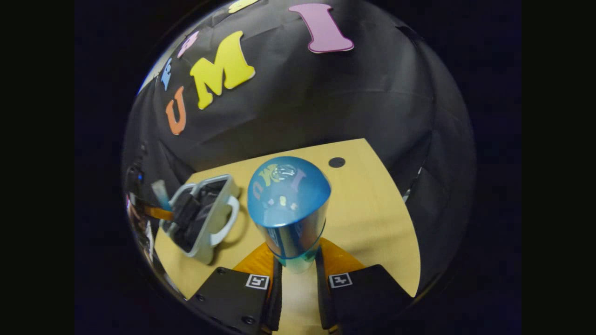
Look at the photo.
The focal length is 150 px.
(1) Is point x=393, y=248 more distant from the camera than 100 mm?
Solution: yes
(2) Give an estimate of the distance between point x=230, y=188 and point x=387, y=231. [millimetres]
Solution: about 464 mm
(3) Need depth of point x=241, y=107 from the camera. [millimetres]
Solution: about 572 mm
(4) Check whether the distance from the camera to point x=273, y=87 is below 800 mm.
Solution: yes
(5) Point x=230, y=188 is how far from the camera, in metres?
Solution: about 0.464 m
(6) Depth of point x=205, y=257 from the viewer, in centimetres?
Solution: about 29.5 cm
